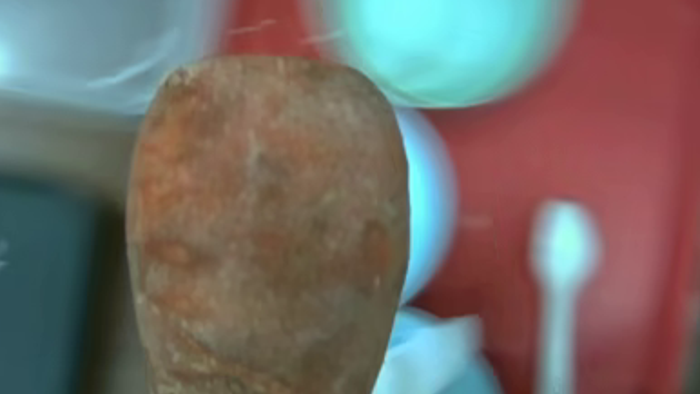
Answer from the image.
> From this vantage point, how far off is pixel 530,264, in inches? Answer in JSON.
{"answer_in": 14.5}
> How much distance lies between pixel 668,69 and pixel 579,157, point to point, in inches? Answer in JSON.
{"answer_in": 2.9}
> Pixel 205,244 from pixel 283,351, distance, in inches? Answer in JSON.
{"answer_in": 0.6}
